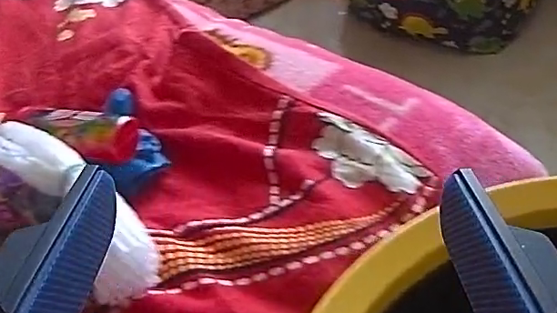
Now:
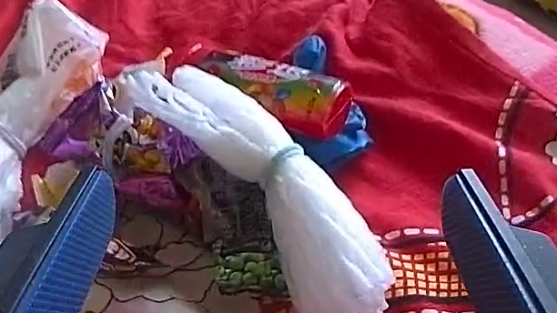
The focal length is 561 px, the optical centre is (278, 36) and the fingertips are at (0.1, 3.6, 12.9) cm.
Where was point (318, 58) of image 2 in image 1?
[124, 105]
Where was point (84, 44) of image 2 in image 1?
out of view
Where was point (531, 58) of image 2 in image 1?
[312, 75]
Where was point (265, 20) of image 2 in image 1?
[88, 83]
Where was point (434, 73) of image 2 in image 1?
[219, 101]
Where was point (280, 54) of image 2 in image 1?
[100, 107]
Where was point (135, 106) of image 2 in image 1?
out of view
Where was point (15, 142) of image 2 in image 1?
out of view
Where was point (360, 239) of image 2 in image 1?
[132, 230]
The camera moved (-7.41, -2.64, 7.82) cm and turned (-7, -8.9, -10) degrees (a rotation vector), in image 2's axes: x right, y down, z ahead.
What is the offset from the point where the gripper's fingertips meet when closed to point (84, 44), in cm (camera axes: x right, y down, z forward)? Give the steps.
Match in image 1: out of view, so can't triangulate
Depth ≈ 28.8 cm
Right of the camera ≈ -10.4 cm
Down from the camera ≈ 0.4 cm
Offset = (right, down, depth) - fingertips = (-10.4, 0.4, 28.8) - (0.1, 3.6, 12.9) = (-10.5, -3.2, 15.9) cm
Between the fingers? no
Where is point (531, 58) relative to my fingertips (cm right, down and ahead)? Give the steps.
Match in image 1: (312, 75)
Lens distortion: too large to triangulate
Depth ≈ 33.9 cm
Right of the camera ≈ 16.5 cm
Down from the camera ≈ 1.5 cm
Offset = (right, down, depth) - fingertips = (16.5, 1.5, 33.9) - (0.1, 3.6, 12.9) = (16.4, -2.1, 21.0) cm
Between the fingers? no
